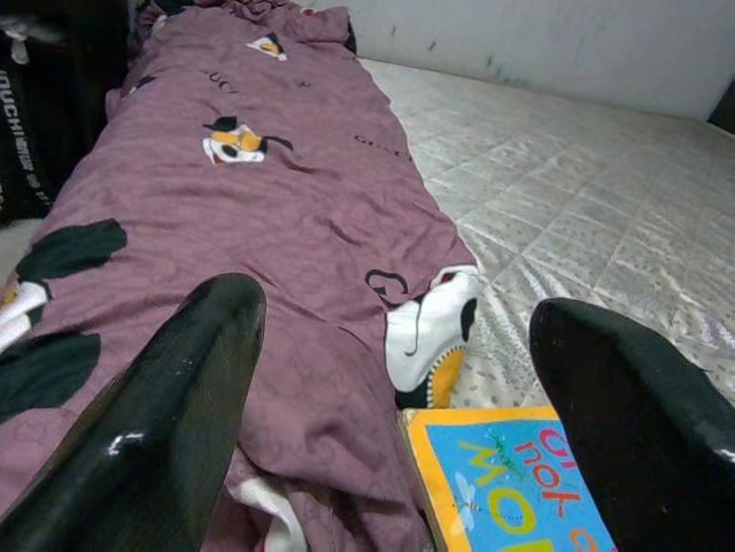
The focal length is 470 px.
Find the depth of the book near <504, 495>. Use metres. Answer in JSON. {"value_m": 0.302}
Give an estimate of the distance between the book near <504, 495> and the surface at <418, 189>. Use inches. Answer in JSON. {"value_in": 16.0}
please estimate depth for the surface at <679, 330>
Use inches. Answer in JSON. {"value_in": 20.9}
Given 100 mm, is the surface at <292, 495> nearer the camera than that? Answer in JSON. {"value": false}
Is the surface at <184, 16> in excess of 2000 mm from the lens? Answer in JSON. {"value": false}
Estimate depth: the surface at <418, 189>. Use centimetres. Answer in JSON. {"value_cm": 61.6}
